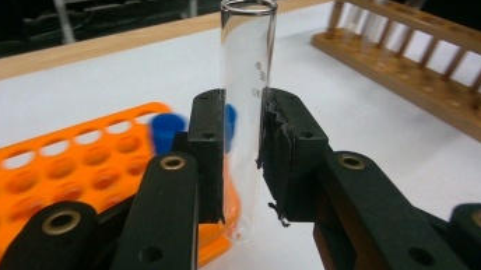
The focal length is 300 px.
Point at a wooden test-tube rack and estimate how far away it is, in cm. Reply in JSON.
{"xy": [477, 112], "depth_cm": 30.8}
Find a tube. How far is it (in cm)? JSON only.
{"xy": [249, 11], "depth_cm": 7.2}
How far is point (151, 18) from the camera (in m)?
2.01
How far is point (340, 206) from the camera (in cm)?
6.2
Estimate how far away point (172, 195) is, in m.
0.06
